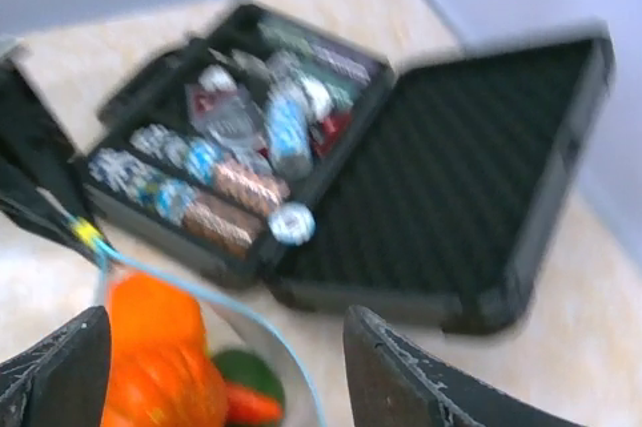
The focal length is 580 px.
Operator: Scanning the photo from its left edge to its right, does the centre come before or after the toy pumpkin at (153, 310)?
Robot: after
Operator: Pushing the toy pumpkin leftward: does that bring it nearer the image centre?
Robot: no
